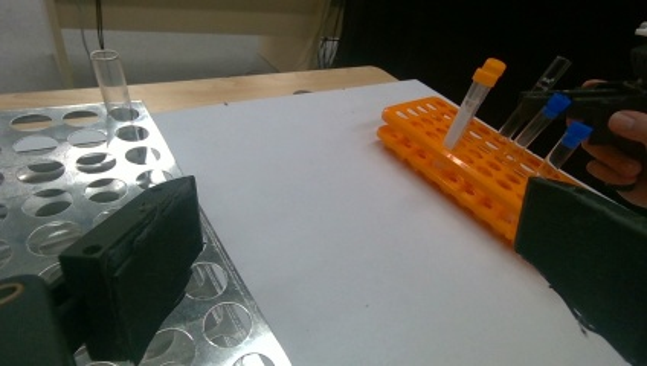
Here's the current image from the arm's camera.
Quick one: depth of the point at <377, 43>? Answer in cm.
143 cm
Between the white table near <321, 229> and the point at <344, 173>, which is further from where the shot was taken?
the point at <344, 173>
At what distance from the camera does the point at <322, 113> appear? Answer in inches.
17 in
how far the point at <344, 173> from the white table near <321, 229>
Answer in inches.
4 in
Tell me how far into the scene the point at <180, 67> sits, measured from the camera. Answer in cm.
188 cm
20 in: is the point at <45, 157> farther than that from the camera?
no
